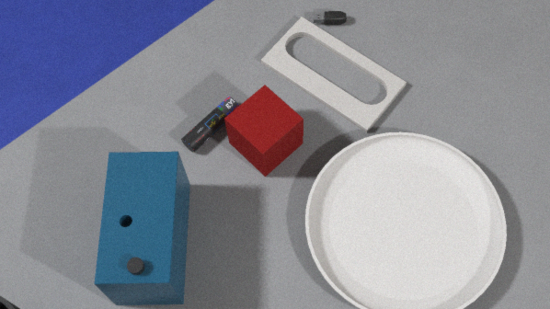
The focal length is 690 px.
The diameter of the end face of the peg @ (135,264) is 1.3 cm.
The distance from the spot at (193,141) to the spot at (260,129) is 7.6 cm.
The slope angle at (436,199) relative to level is 0°.
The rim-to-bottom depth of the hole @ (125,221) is 1.9 cm.
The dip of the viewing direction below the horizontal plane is 64°.
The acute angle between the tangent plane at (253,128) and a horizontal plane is 0°.
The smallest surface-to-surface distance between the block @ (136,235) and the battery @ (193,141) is 3.2 cm.
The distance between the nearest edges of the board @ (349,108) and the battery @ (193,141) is 5.6 cm.
